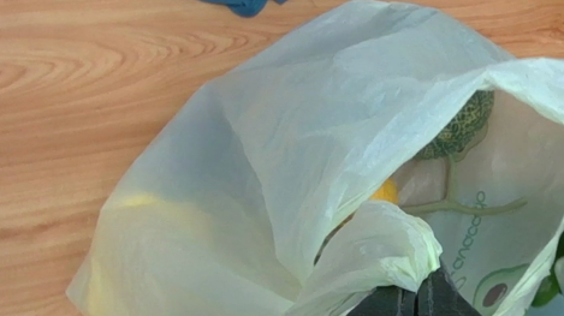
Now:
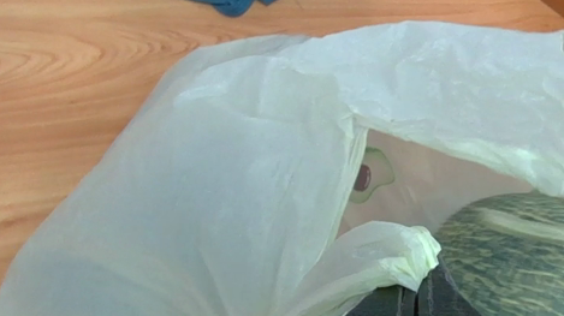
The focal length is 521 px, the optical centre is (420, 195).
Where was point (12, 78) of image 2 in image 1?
[39, 86]
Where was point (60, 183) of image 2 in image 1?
[89, 187]
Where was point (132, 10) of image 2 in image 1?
[150, 14]
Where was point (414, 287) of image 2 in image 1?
on the gripper
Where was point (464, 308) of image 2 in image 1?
on the gripper
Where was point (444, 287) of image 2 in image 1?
on the gripper
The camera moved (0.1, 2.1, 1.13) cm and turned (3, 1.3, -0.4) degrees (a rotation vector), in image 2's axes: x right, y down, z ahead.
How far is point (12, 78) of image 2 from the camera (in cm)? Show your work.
In image 1: (39, 86)
Lens distortion: too large to triangulate
Depth by eye ≈ 37.5 cm
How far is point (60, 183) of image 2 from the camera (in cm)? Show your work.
In image 1: (89, 187)
Lens distortion: small
With the camera's turn undone = (89, 187) rotated by (-3, -1.3, 0.4) degrees = (72, 212)
Disparity in y = 212 - 183 = 29 px
Pixels from centre = 212 - 195 = 17 px
Depth = (focal length · move down - pixels from centre · move ahead) / disparity = (521 · 2.1 - 17 · 1.13) / 29 = (1094.1 - 19.21) / 29 = 1074.89 / 29 = 37.1 cm
